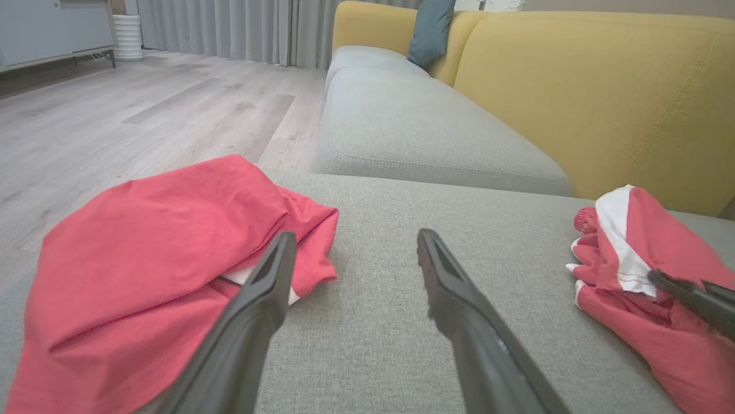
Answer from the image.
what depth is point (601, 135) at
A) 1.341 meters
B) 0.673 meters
B)
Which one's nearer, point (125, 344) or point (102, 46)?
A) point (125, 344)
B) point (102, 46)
A)
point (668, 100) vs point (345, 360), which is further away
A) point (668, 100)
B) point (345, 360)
A)
